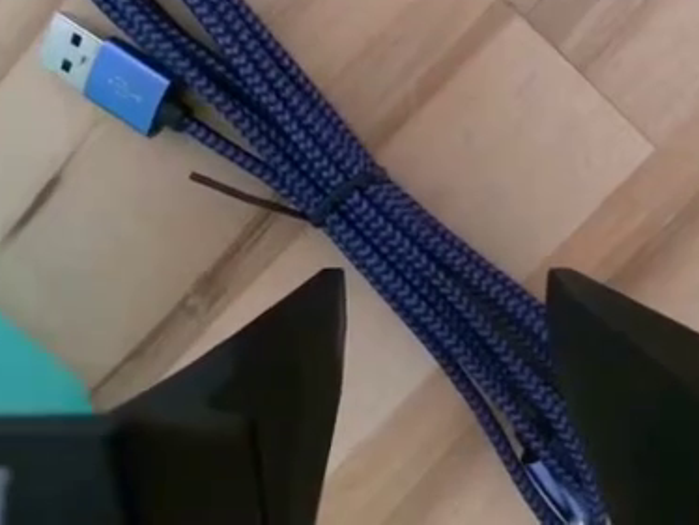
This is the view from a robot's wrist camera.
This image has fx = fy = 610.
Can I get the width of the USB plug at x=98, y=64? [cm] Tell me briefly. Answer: I'd say 1.4 cm.
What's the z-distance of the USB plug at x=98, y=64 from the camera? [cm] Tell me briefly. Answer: 12.5 cm.
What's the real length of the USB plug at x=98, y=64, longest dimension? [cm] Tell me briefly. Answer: It comes to about 3.3 cm.
